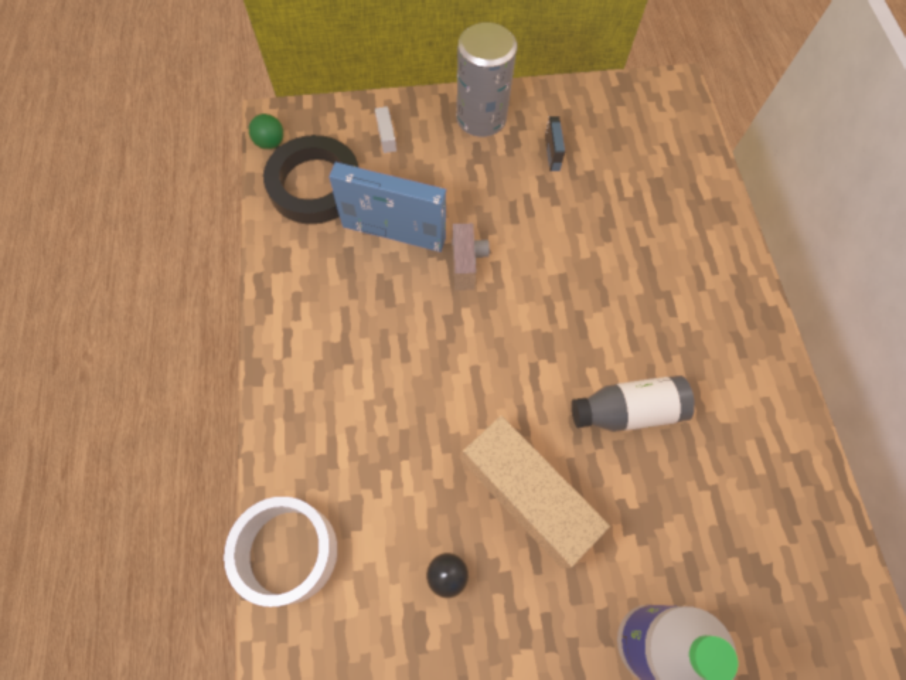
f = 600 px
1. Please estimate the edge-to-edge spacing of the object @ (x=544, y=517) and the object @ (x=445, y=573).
approx. 0.065 meters
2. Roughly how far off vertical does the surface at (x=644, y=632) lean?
approx. 0°
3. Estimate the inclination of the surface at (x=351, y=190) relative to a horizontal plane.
approx. 90°
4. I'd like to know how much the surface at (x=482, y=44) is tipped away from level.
approx. 0°
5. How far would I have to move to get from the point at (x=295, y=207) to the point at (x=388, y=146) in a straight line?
approx. 0.146 meters
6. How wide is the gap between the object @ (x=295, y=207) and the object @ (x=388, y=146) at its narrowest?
approx. 0.039 meters
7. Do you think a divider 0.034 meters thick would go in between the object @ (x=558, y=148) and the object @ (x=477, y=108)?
yes
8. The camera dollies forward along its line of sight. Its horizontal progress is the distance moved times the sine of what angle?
approx. 23°
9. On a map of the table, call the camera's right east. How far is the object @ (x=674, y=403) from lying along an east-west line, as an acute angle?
approx. 9°
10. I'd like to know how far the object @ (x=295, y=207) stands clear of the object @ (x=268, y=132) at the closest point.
approx. 0.010 meters
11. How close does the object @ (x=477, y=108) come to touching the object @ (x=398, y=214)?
approx. 0.156 meters
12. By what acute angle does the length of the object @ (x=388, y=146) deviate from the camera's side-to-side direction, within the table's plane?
approx. 78°
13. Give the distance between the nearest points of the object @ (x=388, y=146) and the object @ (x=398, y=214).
approx. 0.100 meters
